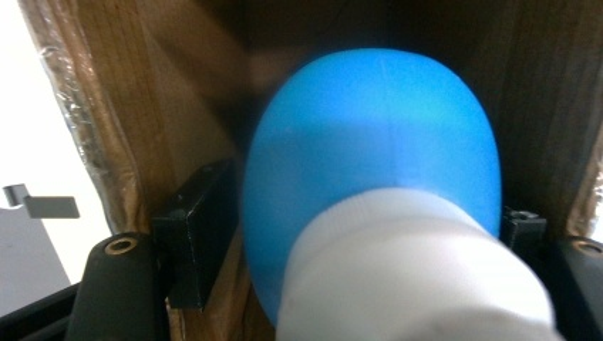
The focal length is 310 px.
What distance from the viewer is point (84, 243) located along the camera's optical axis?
290 millimetres

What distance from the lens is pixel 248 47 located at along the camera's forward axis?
0.655ft

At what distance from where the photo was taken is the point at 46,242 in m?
0.304

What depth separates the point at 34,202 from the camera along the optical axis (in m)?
0.275

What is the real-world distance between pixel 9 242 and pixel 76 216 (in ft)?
0.318

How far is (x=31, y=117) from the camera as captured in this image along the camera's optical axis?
243mm

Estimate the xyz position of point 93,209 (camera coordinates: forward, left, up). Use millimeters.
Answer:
(274, 187, -35)

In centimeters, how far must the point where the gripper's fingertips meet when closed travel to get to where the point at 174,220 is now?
6.1

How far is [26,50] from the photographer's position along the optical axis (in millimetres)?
223

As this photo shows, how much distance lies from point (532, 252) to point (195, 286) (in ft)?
0.255

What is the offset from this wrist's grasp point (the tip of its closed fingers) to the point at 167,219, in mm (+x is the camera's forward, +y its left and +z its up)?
(-48, 38, -3)

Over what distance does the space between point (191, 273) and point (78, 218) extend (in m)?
0.276

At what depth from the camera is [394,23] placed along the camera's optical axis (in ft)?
0.642

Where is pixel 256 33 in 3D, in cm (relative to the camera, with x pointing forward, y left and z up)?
(20.3, 3.0, 9.1)

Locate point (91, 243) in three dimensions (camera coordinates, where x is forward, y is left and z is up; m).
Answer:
(0.289, 0.198, -0.069)

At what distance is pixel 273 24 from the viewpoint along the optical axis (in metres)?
0.201

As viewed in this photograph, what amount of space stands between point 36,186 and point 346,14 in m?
0.294

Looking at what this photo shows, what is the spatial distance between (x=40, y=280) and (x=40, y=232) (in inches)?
2.50

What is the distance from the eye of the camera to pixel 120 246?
0.207 feet
